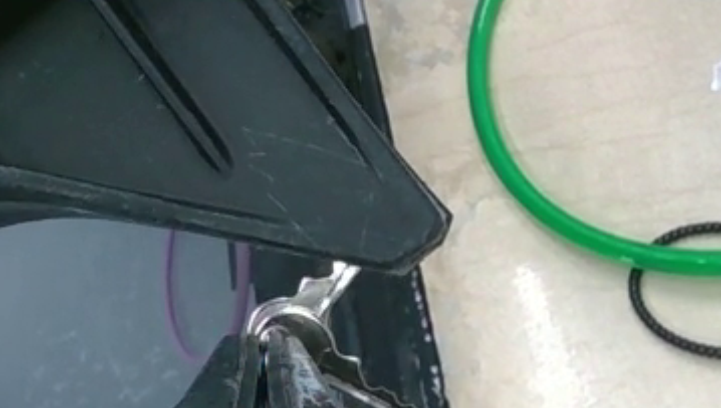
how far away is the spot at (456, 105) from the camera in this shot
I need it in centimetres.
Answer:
approx. 51.7 cm
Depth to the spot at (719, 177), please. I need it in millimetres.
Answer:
approx. 417 mm
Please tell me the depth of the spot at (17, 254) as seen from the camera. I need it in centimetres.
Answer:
approx. 71.1 cm
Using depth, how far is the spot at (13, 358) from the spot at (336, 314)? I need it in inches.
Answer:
approx. 12.2 in
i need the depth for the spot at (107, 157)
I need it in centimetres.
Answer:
approx. 14.7 cm
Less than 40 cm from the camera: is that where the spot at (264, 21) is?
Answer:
yes
